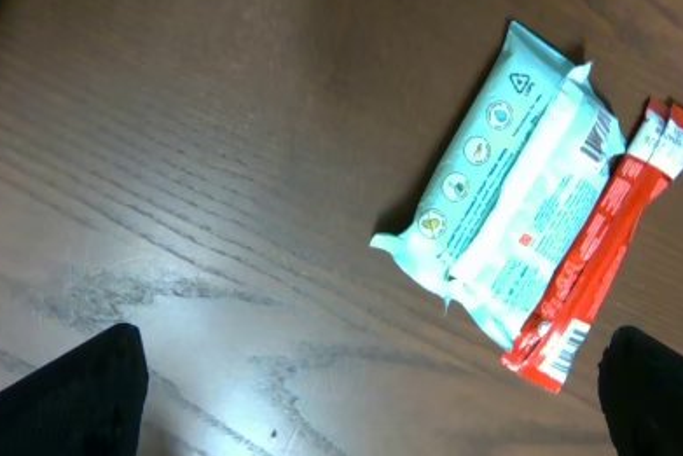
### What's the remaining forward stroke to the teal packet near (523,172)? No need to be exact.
Something like 15 centimetres.

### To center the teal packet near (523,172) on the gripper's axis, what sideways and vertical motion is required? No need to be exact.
Aligning the claw with the teal packet near (523,172) in the gripper's frame takes 7 centimetres to the right and 5 centimetres down.

